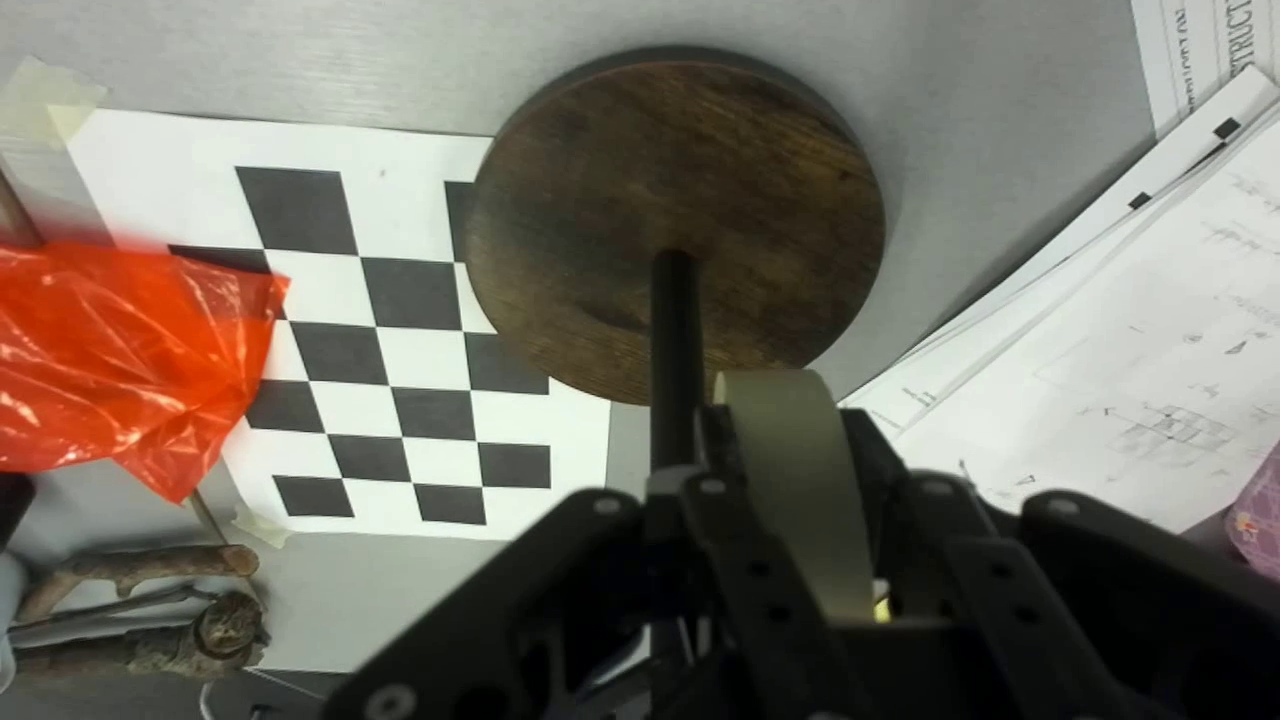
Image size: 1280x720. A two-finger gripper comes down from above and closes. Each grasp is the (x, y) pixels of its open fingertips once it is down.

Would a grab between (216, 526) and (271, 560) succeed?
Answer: No

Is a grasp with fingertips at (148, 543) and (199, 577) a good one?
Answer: Yes

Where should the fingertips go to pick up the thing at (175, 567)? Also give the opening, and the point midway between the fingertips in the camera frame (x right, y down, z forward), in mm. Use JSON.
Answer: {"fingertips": [[92, 553], [149, 589]], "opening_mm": 43, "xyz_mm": [-327, 132, 460]}

